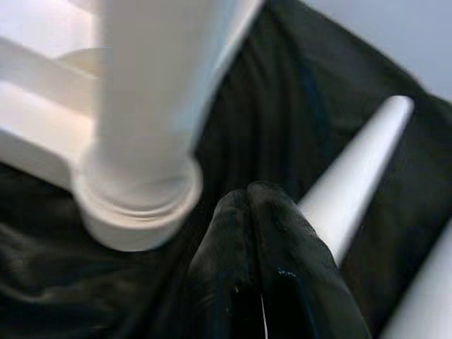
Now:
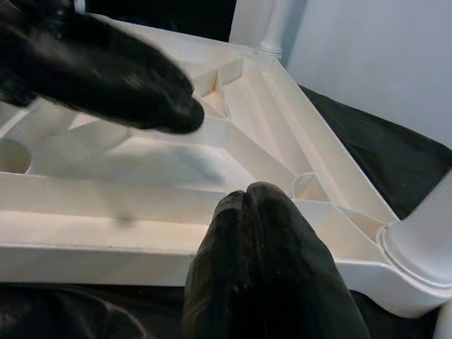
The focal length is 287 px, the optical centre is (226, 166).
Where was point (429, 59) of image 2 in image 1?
out of view
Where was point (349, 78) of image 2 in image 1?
out of view
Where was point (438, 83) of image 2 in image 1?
out of view
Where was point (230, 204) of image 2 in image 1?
on the gripper
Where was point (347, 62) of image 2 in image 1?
out of view
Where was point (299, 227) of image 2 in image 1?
on the gripper
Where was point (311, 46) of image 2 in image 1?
out of view
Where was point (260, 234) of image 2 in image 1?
on the gripper
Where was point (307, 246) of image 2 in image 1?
on the gripper
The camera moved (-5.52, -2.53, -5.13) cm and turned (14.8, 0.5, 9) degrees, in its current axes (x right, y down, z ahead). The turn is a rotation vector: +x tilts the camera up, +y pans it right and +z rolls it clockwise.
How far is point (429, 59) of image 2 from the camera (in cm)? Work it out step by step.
In image 1: out of view, so can't triangulate
Depth by eye ~ 48.1 cm
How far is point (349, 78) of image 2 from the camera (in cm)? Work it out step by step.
In image 1: out of view, so can't triangulate
Depth by eye ~ 56.6 cm
